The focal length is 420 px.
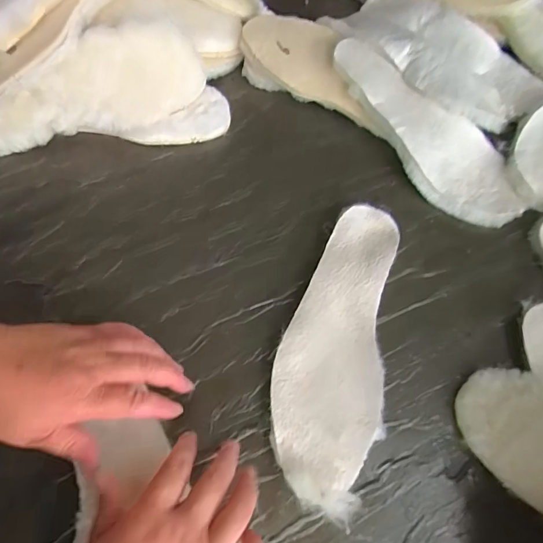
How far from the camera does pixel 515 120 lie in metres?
0.484

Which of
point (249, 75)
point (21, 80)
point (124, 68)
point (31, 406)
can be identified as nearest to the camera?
point (31, 406)

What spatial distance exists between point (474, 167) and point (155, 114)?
36.4cm

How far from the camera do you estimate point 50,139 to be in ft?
1.552

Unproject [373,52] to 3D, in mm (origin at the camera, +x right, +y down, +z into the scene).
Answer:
(118, -255, 487)

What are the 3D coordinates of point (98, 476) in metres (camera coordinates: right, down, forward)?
(-0.116, 0.137, 0.280)

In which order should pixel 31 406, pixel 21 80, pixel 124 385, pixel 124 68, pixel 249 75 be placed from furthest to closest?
pixel 249 75
pixel 124 68
pixel 21 80
pixel 124 385
pixel 31 406

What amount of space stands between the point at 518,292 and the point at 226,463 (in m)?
0.330

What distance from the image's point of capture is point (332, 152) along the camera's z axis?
1.622ft

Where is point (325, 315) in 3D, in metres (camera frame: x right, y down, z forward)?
(0.051, 0.042, 0.393)

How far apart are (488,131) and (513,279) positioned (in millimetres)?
170

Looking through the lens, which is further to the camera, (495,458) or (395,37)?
(395,37)

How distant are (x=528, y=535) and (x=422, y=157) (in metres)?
0.353

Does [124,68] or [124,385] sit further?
[124,68]

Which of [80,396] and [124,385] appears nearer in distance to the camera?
[80,396]

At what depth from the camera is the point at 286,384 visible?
36.7 cm

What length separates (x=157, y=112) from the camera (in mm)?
480

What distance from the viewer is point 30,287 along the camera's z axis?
416 mm

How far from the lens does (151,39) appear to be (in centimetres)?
44.8

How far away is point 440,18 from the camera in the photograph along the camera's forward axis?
527 millimetres

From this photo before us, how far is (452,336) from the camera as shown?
402 millimetres

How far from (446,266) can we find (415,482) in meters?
0.209

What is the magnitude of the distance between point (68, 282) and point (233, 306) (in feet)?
0.550
